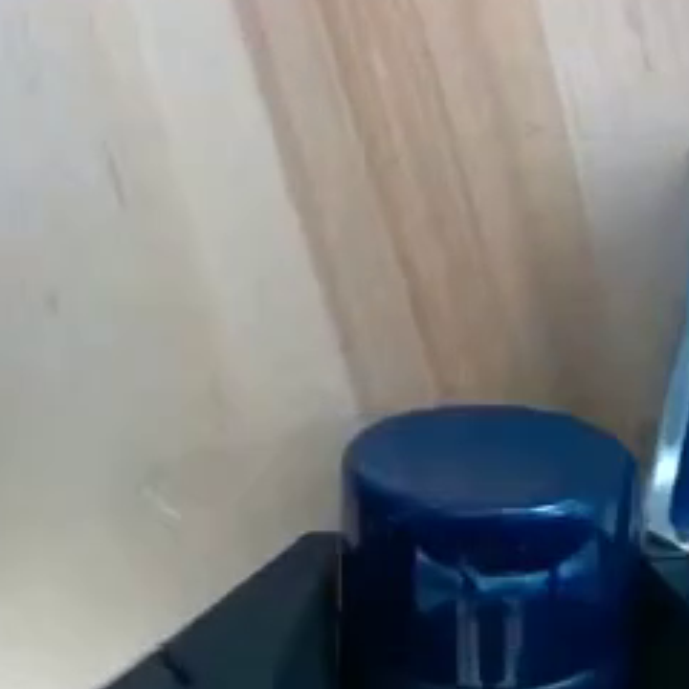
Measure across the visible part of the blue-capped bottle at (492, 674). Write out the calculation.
Physical span ≈ 2.6 cm
Edges: (344, 674), (628, 675)
Span in pixels = √((628 − 344)² + (675 − 674)²) = 284 px
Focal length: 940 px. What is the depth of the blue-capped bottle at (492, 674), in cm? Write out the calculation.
Depth = focal length × physical span ÷ span in pixels = 940 × 2.6 ÷ 284 = 8.6 cm
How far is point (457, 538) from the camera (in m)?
0.078
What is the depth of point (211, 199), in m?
0.104
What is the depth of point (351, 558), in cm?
8.5
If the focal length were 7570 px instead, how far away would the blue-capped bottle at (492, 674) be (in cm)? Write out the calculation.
Depth = focal length × physical span ÷ span in pixels = 7570 × 2.6 ÷ 284 = 69.3 cm
